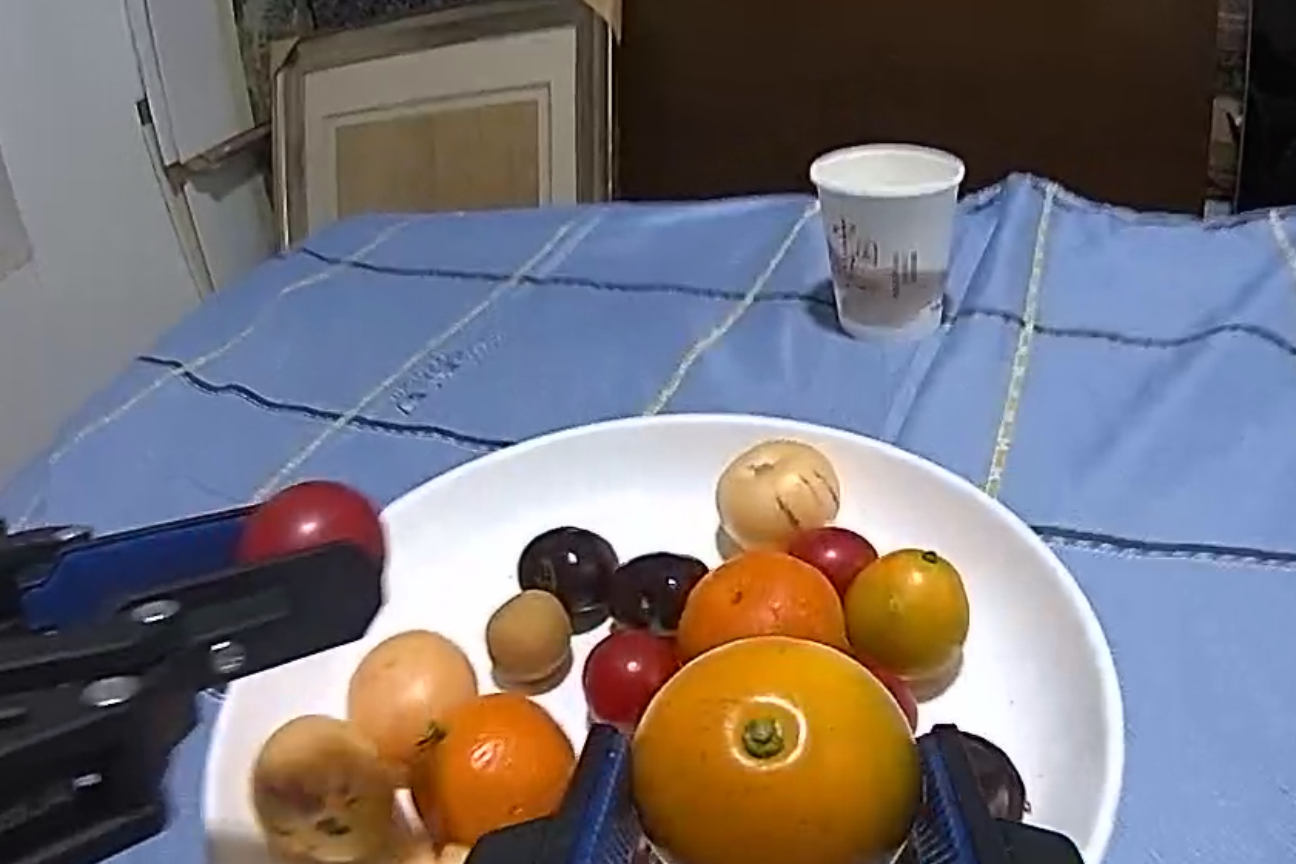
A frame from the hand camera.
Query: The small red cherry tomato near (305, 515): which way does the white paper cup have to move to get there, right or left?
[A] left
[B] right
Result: [A] left
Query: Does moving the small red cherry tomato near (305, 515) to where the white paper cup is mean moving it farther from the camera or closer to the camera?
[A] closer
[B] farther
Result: [B] farther
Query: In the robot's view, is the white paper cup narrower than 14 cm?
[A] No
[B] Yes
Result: [B] Yes
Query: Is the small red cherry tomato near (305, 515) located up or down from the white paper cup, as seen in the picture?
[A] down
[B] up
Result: [A] down
